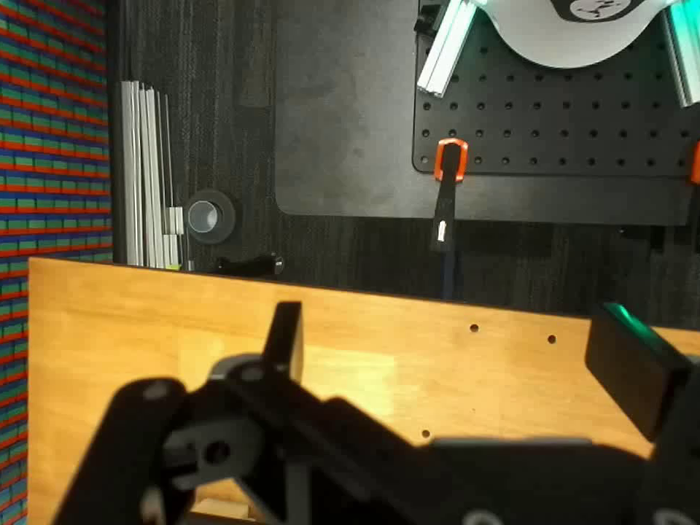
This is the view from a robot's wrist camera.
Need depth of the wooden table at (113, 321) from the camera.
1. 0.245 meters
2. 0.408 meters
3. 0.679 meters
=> 3. 0.679 meters
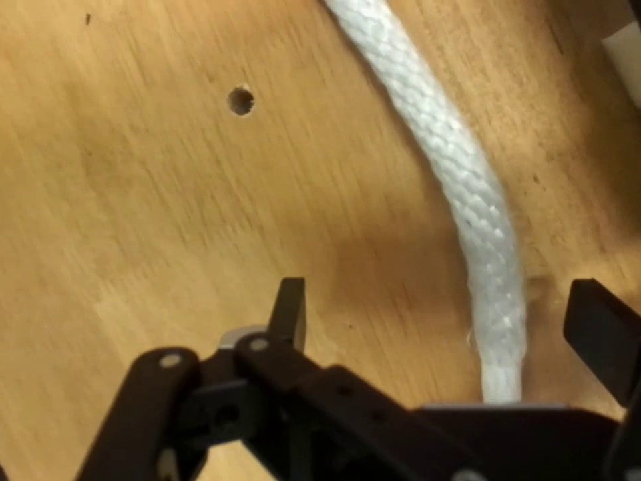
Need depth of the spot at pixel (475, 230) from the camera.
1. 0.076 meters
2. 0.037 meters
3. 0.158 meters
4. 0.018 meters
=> 3. 0.158 meters
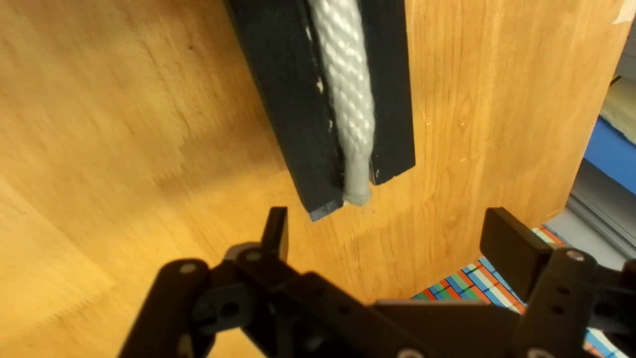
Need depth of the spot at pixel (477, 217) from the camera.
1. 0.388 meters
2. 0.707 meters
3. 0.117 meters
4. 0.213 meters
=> 1. 0.388 meters
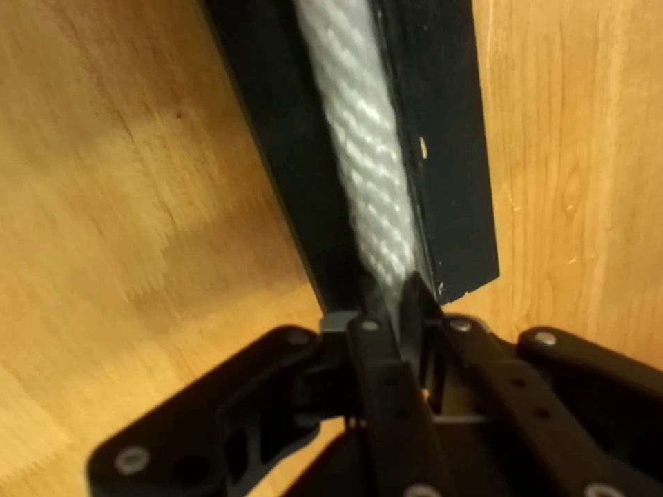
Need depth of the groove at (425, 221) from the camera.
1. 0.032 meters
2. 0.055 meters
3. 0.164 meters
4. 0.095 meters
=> 3. 0.164 meters
